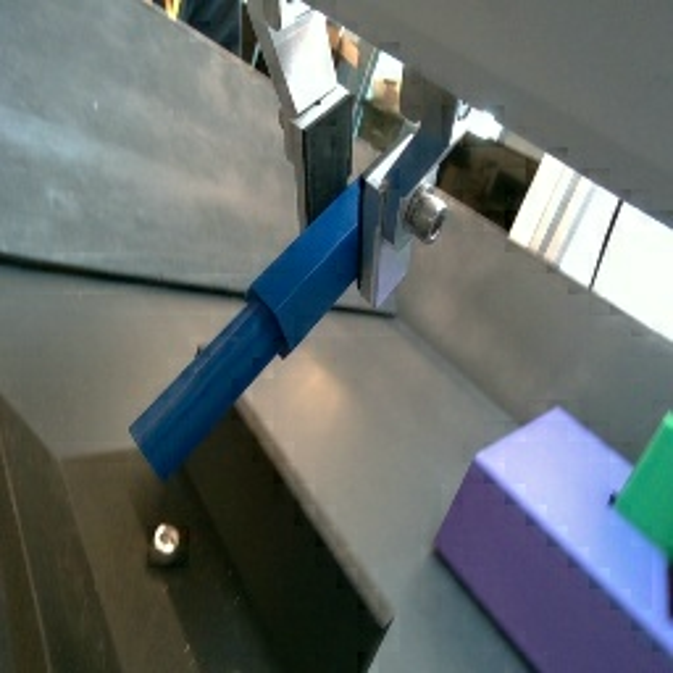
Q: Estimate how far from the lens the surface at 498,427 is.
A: 46 centimeters
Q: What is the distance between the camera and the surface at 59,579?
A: 11 centimeters
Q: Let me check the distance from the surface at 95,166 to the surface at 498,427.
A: 43 centimeters
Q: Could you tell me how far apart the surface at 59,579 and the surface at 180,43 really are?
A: 39 centimeters
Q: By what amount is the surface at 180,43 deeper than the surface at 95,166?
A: 9 centimeters
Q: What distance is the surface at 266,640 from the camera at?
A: 15 centimeters
